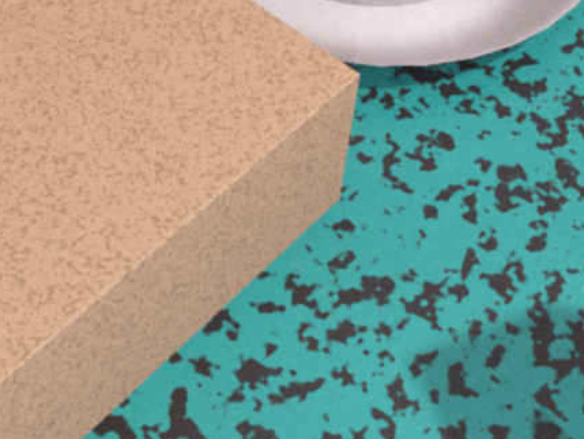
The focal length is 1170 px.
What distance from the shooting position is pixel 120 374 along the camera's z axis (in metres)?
0.453

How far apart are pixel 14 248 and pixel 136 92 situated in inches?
3.19

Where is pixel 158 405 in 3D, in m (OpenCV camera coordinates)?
(-0.053, 0.074, 0.473)

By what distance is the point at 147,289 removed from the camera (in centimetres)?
42.5

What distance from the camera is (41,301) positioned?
395mm

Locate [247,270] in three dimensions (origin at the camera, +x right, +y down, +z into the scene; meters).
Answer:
(-0.019, 0.021, 0.494)

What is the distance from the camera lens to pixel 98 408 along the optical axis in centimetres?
45.6

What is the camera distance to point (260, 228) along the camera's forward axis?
18.79 inches

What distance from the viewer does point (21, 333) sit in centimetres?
38.8

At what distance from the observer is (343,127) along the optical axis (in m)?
0.483

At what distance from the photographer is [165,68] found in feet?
1.494

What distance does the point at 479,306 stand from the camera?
0.507 metres

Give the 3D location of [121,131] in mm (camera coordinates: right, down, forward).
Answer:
(-64, -33, 437)
